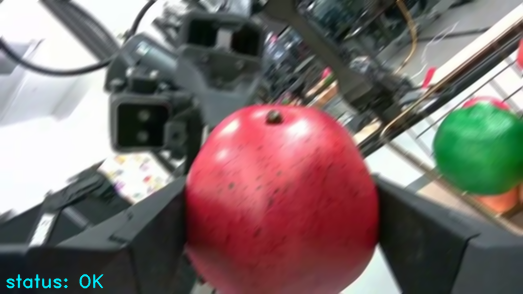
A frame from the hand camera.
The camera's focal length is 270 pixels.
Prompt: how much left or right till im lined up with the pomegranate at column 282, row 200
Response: left by 4 millimeters

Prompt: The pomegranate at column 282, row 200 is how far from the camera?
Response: 78 millimeters

